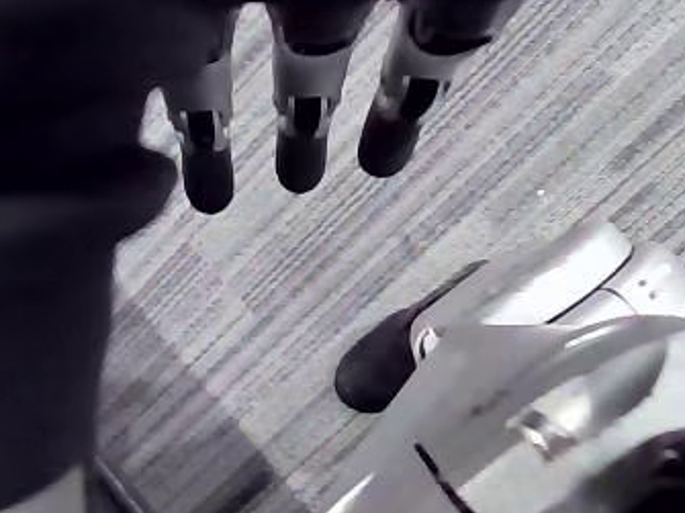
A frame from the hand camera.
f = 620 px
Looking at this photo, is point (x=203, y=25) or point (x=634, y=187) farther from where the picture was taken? Point (x=634, y=187).
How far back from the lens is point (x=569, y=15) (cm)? Approx. 62.5 centimetres.
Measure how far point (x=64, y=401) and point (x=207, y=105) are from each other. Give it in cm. Approx. 11.7 centimetres.
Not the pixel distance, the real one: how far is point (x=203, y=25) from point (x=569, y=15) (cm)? Approx. 62.8 centimetres.
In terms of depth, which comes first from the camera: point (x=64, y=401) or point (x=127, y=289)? Point (x=64, y=401).
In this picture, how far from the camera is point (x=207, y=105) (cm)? Approx. 18.2 centimetres.
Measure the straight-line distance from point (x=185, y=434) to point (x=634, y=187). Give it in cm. Approx. 49.5 centimetres.
